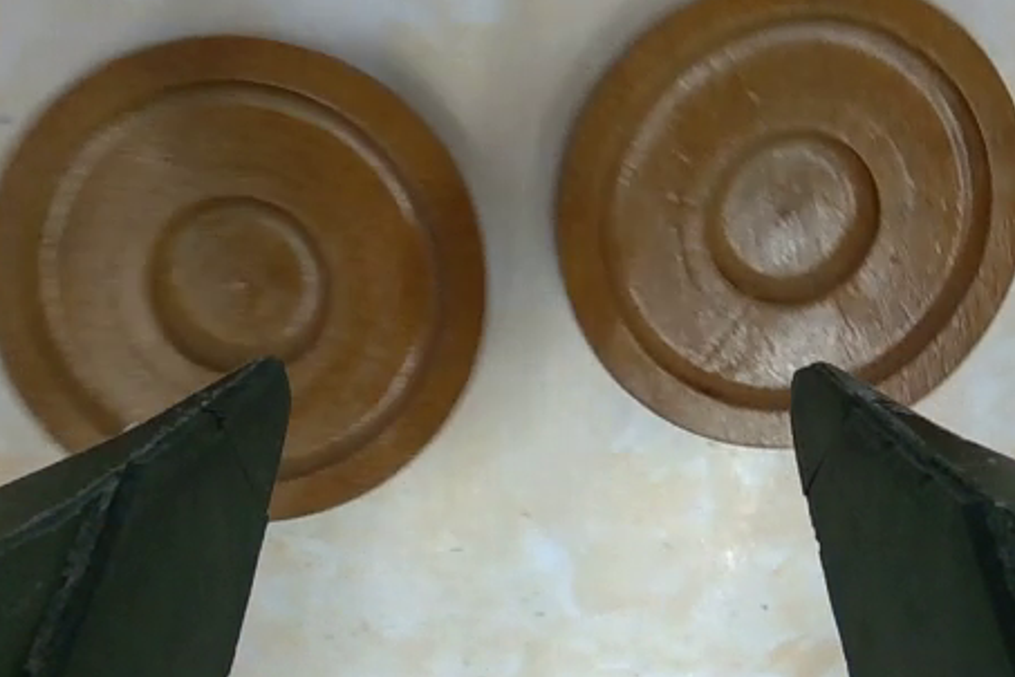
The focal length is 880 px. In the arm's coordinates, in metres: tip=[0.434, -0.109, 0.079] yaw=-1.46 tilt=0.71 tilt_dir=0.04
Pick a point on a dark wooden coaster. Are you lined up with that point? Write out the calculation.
Dark wooden coaster: pixel (220, 205)
Where the gripper would land if it went straight down: (526, 315)
Offset right in the picture ≈ -0.066 m
Offset up in the picture ≈ 0.029 m
Picture right, in the arm's axes = (cos(yaw), sin(yaw)) = (cos(-1.46), sin(-1.46)) = (0.111, -0.994)
Picture up, in the arm's axes = (-sin(yaw), cos(yaw)) = (0.994, 0.111)
Move = offset right × picture right + offset up × picture up = -0.066 × (0.111, -0.994) + 0.029 × (0.994, 0.111) = (0.022, 0.069) m
New position = tip + move = (0.434, -0.109) + (0.022, 0.069) = (0.456, -0.040) m
Distance to move = √(0.022² + 0.069²) = 0.072 m
Lined up (within 0.02 m)? 0.072 ≥ 0.02, so no
